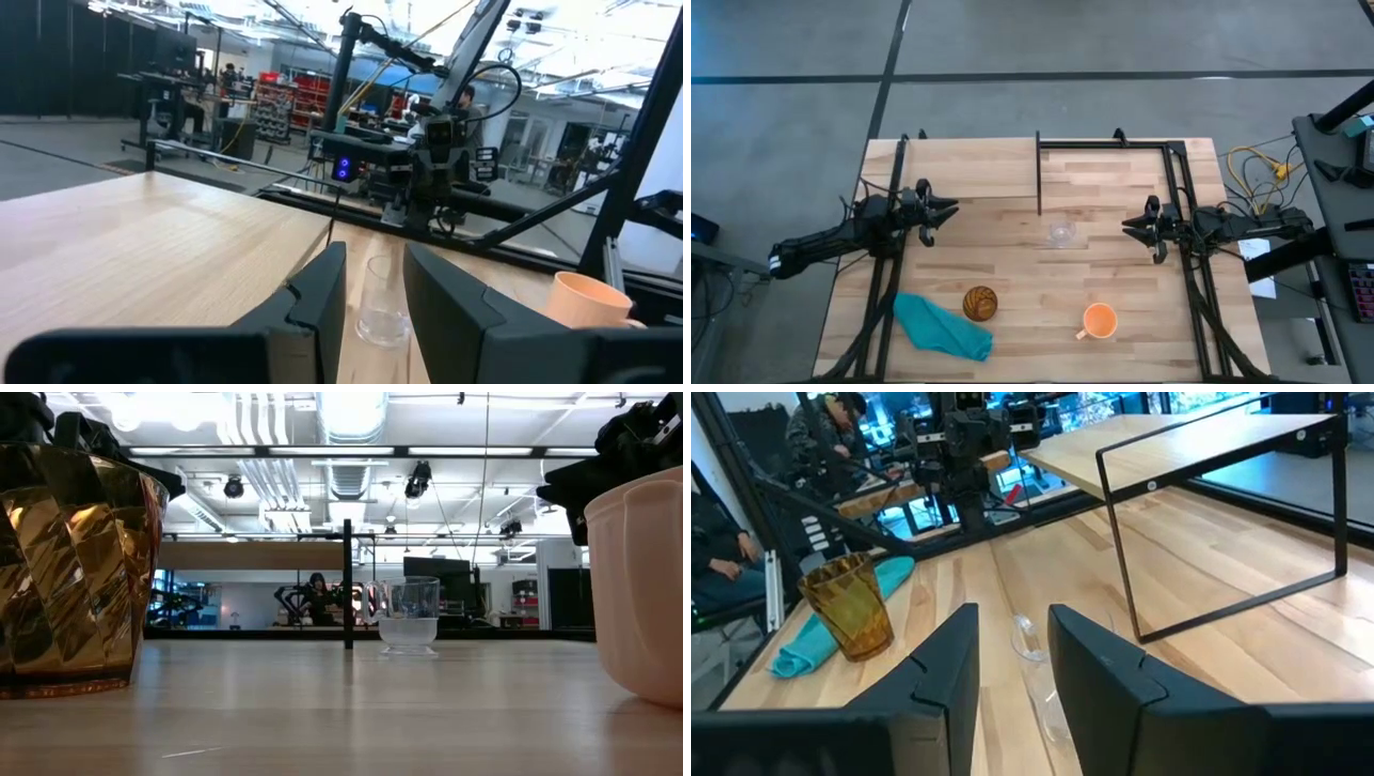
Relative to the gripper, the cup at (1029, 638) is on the right.
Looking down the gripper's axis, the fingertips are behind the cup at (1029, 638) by 27.2 centimetres.
